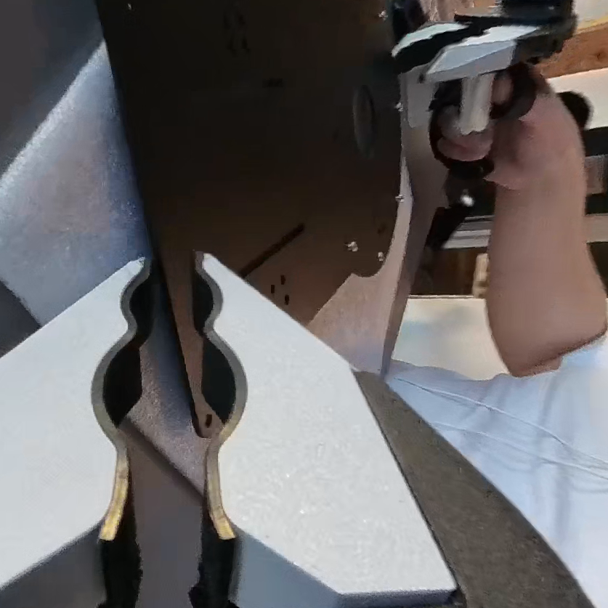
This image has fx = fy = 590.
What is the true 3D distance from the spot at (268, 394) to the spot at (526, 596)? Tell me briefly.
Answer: Somewhere around 4.1 cm.
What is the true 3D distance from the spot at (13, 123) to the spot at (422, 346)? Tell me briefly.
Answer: Somewhere around 49.0 cm.
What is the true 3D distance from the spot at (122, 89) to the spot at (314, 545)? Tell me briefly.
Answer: Somewhere around 11.1 cm.
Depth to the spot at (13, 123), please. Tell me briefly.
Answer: Maybe 11.1 cm.
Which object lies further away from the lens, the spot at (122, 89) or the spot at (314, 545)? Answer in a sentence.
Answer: The spot at (122, 89) is the farther one.
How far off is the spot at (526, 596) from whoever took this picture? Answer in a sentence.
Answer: The camera is 7.0 cm from the spot at (526, 596).
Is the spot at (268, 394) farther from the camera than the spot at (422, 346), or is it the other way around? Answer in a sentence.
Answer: The farther one is the spot at (422, 346).
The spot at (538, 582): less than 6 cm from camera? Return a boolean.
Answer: false
